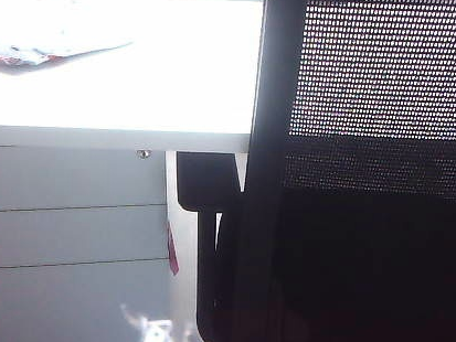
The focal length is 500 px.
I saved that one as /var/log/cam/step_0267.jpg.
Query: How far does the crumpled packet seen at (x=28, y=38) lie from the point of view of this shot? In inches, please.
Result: 27.4 in
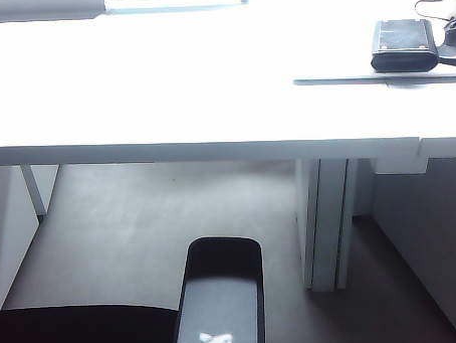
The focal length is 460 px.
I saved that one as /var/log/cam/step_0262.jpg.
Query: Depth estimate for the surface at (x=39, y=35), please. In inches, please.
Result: 37.6 in
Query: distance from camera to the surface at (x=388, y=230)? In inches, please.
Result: 63.9 in
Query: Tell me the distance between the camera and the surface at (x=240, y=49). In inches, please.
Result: 31.9 in
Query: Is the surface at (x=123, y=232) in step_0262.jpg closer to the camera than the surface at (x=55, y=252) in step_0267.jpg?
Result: no
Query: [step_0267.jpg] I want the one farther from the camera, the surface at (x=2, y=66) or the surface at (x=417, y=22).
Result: the surface at (x=2, y=66)
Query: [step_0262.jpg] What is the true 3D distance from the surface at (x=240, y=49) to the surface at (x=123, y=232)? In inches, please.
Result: 44.1 in
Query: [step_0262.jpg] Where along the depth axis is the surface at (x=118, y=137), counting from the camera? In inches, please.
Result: 20.9 in
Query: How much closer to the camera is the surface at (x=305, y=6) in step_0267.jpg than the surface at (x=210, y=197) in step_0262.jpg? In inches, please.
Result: 60.1 in
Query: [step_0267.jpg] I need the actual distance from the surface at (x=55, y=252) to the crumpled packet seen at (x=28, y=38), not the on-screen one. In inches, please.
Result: 19.1 in
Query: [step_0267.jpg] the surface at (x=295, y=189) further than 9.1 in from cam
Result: yes
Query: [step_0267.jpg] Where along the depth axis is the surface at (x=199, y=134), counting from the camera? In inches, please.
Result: 21.8 in
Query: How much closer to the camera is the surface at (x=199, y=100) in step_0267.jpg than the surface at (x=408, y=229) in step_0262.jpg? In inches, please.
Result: 33.5 in
